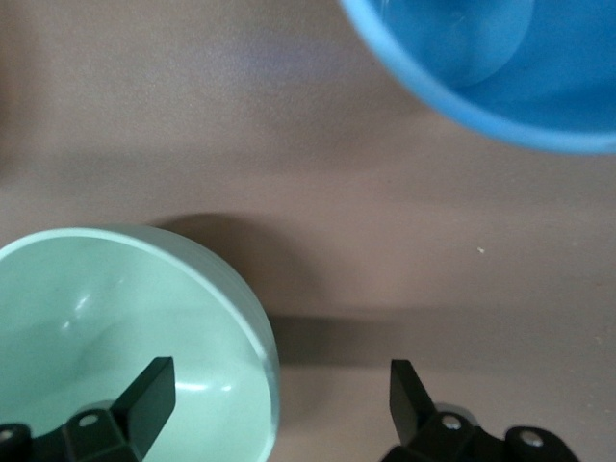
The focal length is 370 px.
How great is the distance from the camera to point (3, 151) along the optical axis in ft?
0.599

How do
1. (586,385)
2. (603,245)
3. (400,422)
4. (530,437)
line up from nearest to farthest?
1. (530,437)
2. (400,422)
3. (603,245)
4. (586,385)

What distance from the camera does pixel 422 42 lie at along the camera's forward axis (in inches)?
5.63

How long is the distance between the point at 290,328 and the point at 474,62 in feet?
0.476

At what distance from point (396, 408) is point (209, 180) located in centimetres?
12.4

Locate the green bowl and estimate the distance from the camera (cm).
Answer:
(116, 328), 19.7 cm

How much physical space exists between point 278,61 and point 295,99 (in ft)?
0.055

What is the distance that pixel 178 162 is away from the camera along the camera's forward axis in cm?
17.2

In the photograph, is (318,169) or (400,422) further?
(318,169)

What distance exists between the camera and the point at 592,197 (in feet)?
0.500

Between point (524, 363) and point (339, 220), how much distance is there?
0.114m

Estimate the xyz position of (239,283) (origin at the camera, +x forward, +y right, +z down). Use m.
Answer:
(0.146, -0.028, 0.020)

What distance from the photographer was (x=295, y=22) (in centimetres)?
14.7

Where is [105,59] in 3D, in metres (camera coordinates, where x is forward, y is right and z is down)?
(0.162, -0.090, -0.076)

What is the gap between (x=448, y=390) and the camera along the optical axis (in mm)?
190

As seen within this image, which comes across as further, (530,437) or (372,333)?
(372,333)

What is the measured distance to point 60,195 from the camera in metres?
0.186

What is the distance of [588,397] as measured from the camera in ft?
0.591
